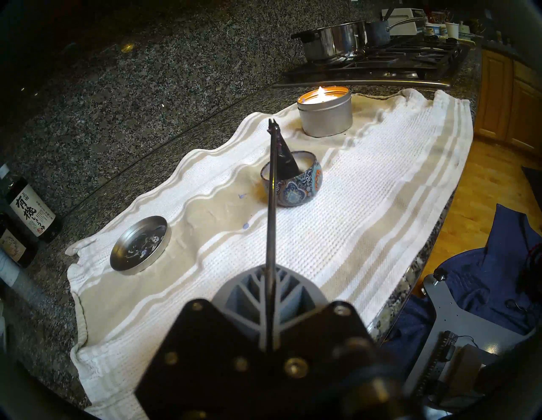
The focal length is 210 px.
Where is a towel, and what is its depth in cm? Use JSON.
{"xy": [392, 171], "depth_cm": 20.4}
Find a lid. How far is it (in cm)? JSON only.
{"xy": [144, 241], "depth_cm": 23.9}
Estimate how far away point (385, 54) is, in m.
0.538
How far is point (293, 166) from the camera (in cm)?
19.5
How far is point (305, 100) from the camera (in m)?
0.309
